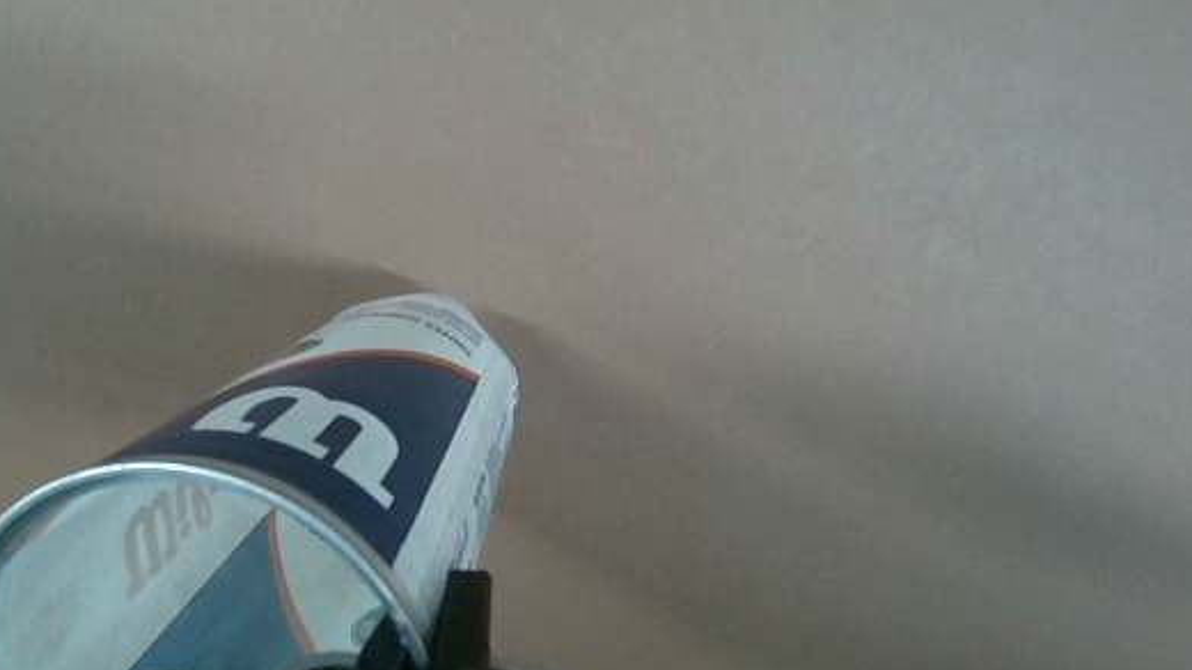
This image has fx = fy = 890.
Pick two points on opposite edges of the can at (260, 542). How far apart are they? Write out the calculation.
Physical size ≈ 6.6 cm
Edge pixels: (34, 493), (443, 582)
Size in pixels = √((443 − 34)² + (582 − 493)²) = 419 px
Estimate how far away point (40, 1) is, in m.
0.328
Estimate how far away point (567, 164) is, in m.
0.343
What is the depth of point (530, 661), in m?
0.391
